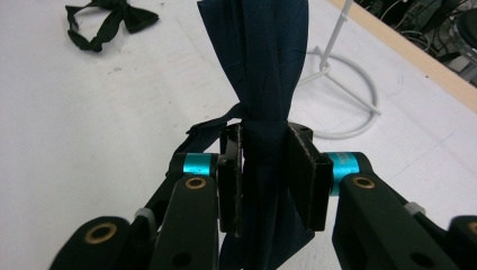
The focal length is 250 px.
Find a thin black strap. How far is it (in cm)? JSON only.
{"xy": [140, 18], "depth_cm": 32.5}
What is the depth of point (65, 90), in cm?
26.6
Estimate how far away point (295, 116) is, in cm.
26.4
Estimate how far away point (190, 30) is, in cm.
33.4
